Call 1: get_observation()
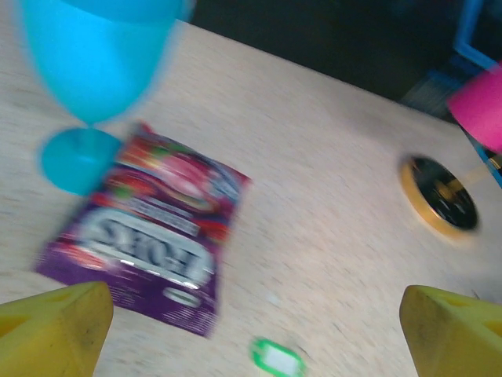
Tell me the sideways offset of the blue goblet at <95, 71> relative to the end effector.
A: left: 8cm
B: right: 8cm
A: left: 8cm
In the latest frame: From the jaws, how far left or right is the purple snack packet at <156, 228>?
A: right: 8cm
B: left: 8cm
B: left: 8cm
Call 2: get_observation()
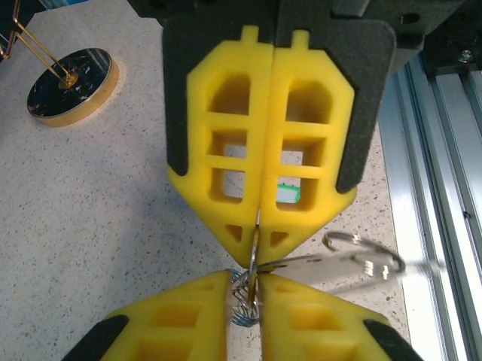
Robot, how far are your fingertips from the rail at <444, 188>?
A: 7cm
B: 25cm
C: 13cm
B: 25cm
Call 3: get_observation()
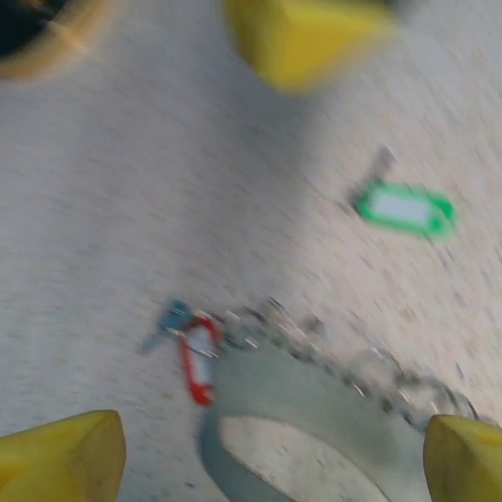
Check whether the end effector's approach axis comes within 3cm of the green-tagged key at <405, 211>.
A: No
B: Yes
A: No
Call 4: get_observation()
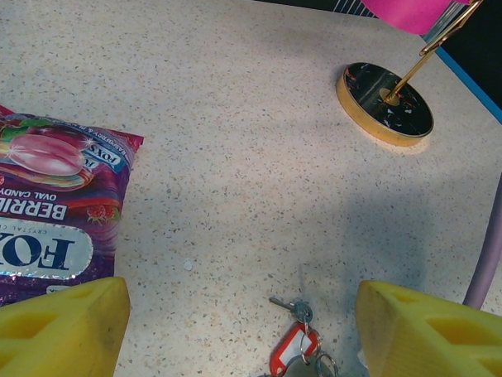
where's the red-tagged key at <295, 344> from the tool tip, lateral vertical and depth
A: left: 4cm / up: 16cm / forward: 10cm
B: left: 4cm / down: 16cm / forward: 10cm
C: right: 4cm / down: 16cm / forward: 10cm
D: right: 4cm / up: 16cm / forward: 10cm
C: right: 4cm / down: 16cm / forward: 10cm
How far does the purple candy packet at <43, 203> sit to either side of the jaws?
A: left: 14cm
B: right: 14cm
A: left: 14cm
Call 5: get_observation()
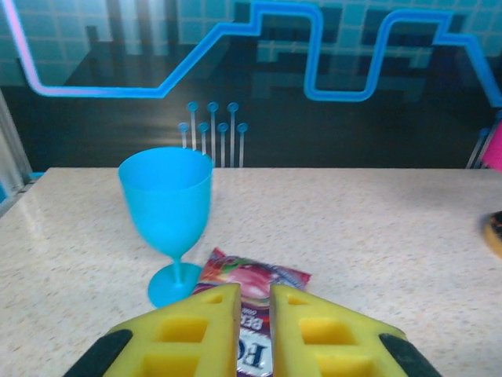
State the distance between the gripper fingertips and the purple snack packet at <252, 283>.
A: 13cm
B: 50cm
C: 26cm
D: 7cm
C: 26cm
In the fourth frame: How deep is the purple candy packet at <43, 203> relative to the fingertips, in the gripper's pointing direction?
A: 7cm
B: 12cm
B: 12cm
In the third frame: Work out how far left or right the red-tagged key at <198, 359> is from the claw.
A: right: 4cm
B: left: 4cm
B: left: 4cm
